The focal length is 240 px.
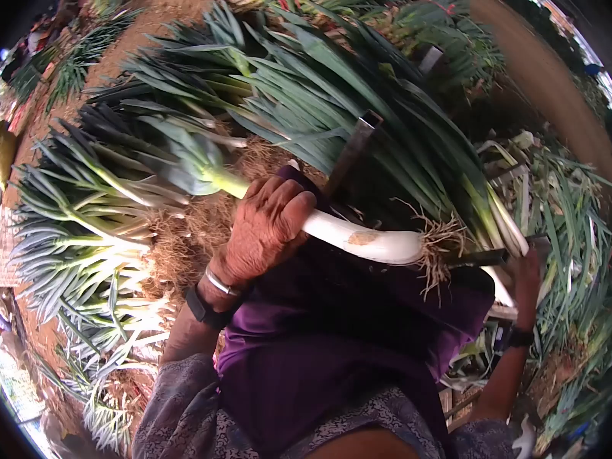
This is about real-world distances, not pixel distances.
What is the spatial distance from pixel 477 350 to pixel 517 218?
0.591m

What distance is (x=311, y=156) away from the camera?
0.525 m

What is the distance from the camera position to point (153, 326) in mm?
622

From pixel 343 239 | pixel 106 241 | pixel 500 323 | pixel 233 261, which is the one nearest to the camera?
pixel 343 239

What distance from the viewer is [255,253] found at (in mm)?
239

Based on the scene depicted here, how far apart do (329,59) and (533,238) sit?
80.3 cm

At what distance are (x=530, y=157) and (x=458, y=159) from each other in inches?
32.01

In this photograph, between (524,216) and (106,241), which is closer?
(106,241)

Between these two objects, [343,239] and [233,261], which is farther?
[233,261]

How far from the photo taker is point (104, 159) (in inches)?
21.28

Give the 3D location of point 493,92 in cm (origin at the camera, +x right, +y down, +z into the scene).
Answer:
(112.7, -83.0, 89.3)

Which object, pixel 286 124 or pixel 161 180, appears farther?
pixel 161 180

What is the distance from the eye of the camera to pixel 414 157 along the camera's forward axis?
1.267 feet

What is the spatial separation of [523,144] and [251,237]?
4.018 ft

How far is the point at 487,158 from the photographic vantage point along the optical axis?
28.77 inches

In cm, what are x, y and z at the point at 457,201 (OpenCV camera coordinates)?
(36.2, -6.5, 47.8)

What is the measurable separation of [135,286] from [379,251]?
77.9 cm

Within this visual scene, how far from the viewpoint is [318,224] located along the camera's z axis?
221mm

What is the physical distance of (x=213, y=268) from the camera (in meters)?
0.256

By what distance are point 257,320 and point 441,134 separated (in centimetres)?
50.0

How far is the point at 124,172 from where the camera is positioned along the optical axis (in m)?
0.563

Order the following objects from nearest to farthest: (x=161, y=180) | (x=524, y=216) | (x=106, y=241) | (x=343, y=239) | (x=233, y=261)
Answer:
(x=343, y=239) → (x=233, y=261) → (x=106, y=241) → (x=161, y=180) → (x=524, y=216)

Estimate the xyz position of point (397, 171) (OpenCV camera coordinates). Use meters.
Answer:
(0.160, -0.101, 0.382)
